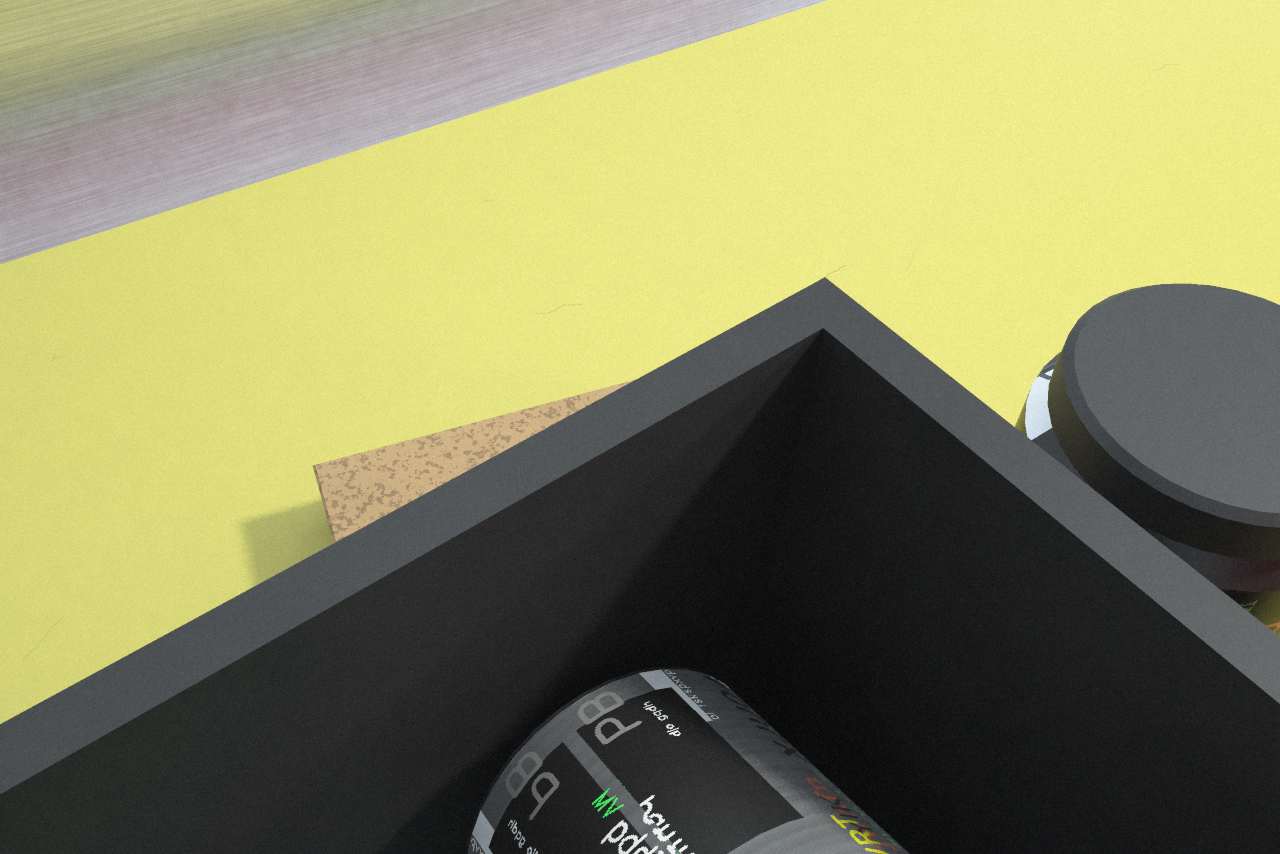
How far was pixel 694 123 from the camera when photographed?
0.534 m

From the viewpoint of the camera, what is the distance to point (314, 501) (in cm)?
38.8

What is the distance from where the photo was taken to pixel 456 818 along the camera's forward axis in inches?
9.36

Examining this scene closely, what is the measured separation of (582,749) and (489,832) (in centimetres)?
2.3

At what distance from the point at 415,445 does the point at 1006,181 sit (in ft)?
0.962

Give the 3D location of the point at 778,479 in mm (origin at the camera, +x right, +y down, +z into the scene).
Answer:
(27, 10, 233)

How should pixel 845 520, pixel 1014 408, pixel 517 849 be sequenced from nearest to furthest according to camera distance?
pixel 517 849
pixel 845 520
pixel 1014 408

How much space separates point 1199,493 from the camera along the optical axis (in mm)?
234

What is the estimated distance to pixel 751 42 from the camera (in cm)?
58.0

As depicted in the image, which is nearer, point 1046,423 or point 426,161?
point 1046,423

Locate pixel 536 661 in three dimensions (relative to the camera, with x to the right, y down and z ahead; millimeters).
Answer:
(-19, 43, 216)

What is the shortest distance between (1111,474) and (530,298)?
260mm

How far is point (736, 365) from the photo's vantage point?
0.650ft

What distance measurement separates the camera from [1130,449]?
0.241 m

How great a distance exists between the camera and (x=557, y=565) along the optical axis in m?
0.198

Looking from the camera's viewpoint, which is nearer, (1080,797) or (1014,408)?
(1080,797)

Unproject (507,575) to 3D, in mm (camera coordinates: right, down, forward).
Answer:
(-21, 24, 190)

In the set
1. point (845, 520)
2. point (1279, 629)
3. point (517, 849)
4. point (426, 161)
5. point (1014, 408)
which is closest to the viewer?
point (517, 849)

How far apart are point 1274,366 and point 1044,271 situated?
0.224 m

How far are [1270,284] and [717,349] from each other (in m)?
0.367

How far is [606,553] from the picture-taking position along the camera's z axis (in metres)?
0.207

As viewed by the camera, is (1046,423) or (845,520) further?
(1046,423)

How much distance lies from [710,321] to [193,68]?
260 millimetres
